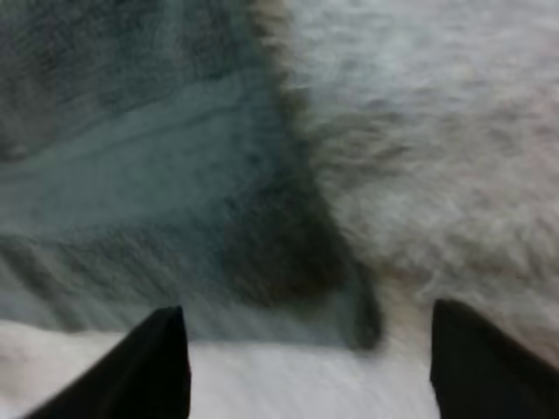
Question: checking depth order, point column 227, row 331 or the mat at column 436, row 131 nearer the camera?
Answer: mat at column 436, row 131

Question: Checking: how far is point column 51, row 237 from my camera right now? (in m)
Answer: 0.174

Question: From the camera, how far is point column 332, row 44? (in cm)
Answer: 9.7

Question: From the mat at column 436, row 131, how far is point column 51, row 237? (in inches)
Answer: 5.2

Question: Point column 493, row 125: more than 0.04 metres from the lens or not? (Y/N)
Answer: Y.

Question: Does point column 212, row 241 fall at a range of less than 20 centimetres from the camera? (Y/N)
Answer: Y.

